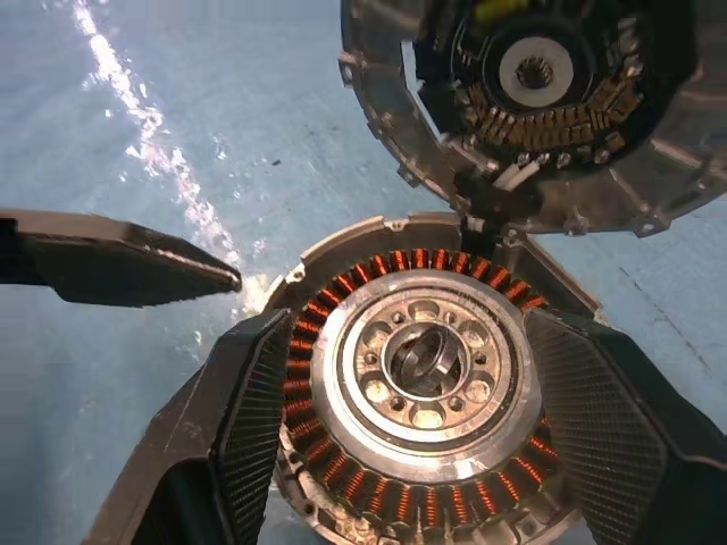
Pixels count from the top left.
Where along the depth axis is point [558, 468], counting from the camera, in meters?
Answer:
approx. 0.101 m
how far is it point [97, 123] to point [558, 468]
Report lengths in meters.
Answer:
approx. 0.268 m
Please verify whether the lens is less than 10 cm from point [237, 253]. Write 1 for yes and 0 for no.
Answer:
0
